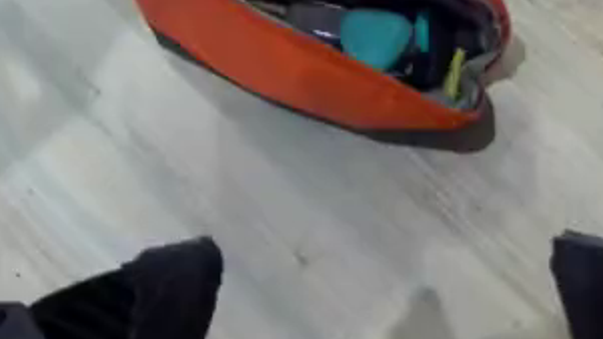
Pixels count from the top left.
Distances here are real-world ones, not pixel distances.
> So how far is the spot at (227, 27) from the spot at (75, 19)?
16.2 centimeters.
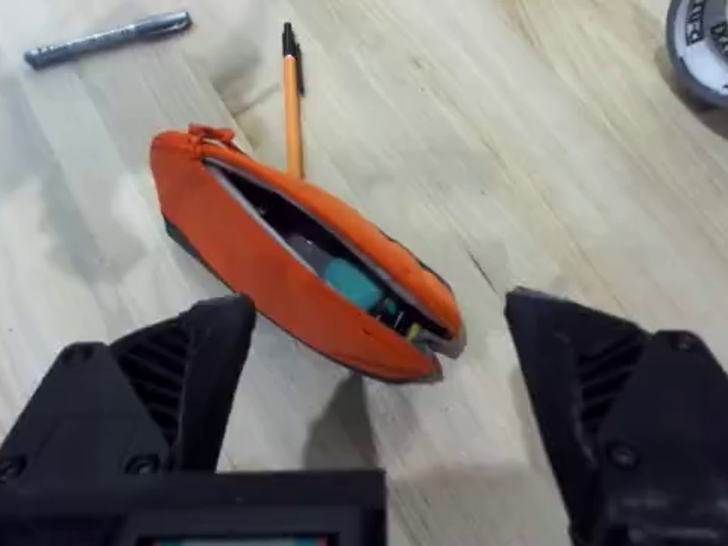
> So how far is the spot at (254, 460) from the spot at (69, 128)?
30.5 centimeters.
